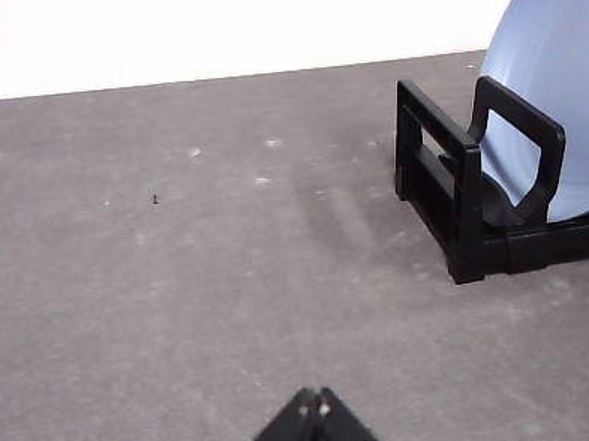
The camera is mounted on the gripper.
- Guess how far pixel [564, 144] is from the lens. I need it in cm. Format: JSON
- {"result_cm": 34.5}
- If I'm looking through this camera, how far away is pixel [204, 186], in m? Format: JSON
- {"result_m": 0.493}
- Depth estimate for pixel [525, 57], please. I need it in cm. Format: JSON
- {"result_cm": 45.4}
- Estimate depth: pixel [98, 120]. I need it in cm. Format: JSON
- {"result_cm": 62.8}
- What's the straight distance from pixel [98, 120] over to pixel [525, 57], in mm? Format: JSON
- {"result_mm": 372}
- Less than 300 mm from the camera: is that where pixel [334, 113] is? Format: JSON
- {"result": false}
